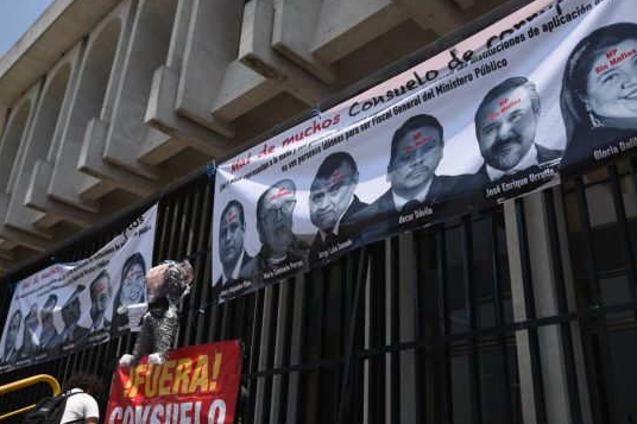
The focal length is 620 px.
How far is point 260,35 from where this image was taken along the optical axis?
9.21m

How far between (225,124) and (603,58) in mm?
8558

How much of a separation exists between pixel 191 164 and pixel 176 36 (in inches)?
109

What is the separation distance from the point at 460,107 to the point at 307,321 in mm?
2053

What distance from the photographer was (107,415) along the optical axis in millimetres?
6226

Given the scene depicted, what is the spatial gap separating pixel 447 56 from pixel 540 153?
1.22m

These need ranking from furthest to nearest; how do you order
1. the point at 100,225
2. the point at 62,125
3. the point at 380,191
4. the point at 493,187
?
1. the point at 62,125
2. the point at 100,225
3. the point at 380,191
4. the point at 493,187

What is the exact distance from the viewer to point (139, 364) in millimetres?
6103

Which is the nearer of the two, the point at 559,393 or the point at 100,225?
the point at 559,393

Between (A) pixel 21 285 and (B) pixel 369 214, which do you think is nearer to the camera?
(B) pixel 369 214

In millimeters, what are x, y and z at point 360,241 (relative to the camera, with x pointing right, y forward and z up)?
(313, 4596, -219)

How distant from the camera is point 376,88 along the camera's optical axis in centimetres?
505

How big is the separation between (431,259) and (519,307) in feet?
13.2

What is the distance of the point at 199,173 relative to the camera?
6.61 m

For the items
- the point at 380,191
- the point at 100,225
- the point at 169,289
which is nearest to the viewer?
the point at 380,191

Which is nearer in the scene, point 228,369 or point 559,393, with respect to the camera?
point 228,369

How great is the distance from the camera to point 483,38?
171 inches

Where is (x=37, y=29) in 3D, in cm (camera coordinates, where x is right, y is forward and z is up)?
(-736, 1621, 479)

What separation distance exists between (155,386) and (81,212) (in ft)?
31.0

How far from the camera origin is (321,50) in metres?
9.63

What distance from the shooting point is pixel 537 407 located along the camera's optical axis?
10.8 feet

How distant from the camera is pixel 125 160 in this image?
12267 mm

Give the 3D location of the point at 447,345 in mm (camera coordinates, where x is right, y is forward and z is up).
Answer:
(800, 3857, -825)
